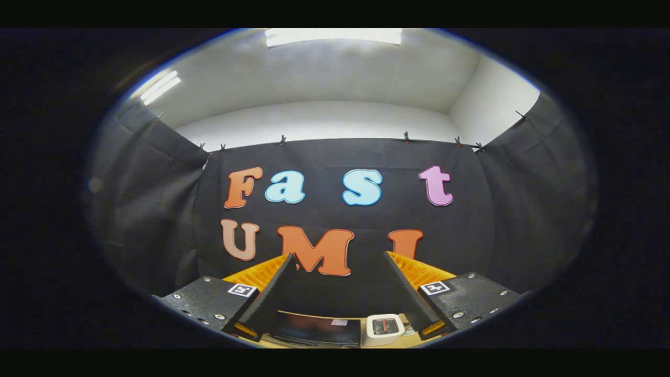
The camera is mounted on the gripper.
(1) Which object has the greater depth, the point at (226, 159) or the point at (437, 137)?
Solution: point at (437, 137)
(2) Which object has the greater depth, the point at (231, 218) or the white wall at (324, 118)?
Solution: white wall at (324, 118)
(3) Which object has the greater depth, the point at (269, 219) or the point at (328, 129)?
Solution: point at (328, 129)
